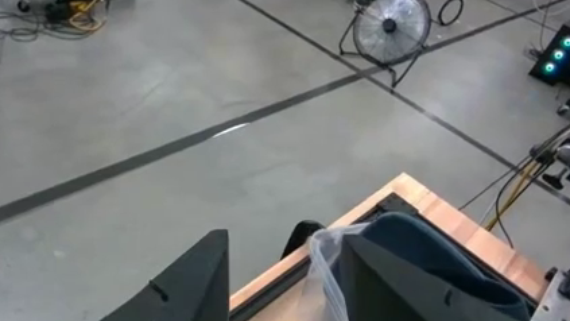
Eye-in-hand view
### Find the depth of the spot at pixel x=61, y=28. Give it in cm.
287.7 centimeters or so.

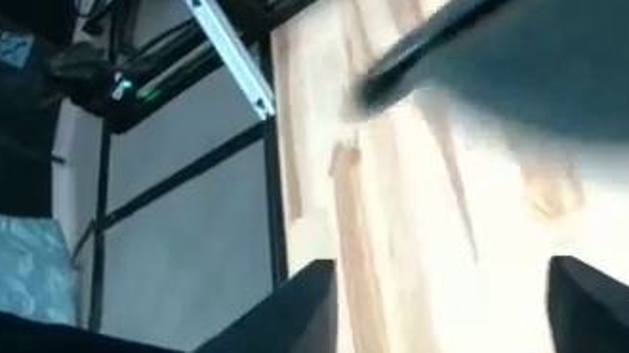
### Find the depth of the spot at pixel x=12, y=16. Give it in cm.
295.2 centimeters or so.

